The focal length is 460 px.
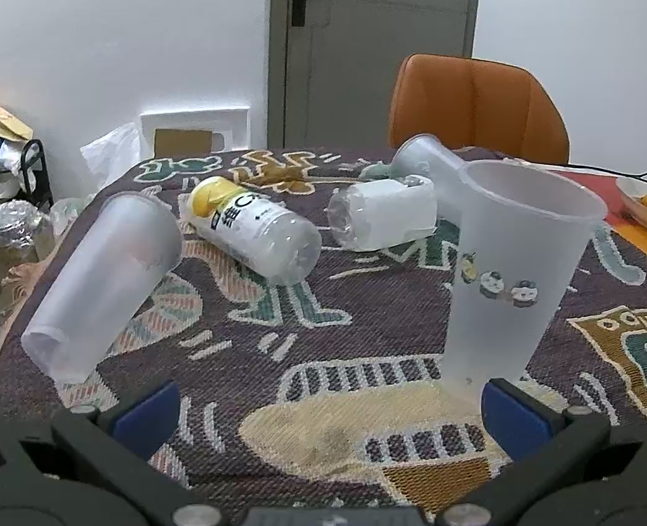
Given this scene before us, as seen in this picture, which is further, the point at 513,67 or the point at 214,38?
the point at 214,38

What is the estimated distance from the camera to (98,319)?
0.29 metres

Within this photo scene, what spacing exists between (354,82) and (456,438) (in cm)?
173.6

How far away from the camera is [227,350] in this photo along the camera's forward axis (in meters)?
0.32

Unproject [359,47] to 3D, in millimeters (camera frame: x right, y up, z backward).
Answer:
(139, 867, -1709)

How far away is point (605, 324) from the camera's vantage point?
0.36 m

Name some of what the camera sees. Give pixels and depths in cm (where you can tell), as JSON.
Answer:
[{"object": "white-wrapped clear container", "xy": [383, 221]}, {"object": "patterned woven cloth", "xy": [337, 354], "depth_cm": 32.5}, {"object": "orange chair", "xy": [475, 109], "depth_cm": 98.2}]

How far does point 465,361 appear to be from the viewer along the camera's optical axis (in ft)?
0.88

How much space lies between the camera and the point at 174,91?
1.67 metres

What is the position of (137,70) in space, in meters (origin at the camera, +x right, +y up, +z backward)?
(-0.731, 0.755, -1.595)

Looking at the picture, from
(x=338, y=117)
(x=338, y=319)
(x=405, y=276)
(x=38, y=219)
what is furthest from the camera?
(x=338, y=117)

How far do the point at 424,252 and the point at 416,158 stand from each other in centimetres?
12.3

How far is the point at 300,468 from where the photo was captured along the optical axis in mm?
239

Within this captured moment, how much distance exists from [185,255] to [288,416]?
0.21 meters

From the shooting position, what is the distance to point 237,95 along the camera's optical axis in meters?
1.73

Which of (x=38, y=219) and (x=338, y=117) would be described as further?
(x=338, y=117)

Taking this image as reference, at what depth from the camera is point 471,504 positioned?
0.06 metres

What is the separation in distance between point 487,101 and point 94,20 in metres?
1.46
